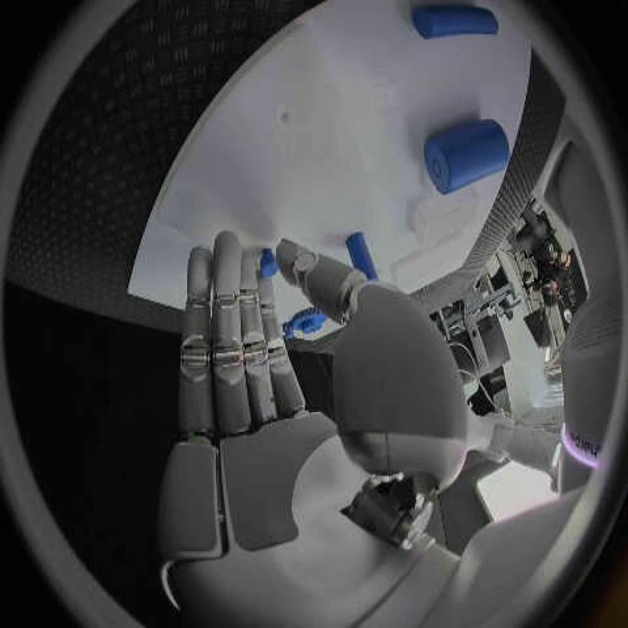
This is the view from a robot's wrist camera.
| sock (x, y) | not in frame |
| distance from camera to the spot at <310, 164> | 94 mm |
| pixel of the small blue peg | <359, 257> |
| depth to the spot at <228, 135> | 67 mm |
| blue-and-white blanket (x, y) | not in the image |
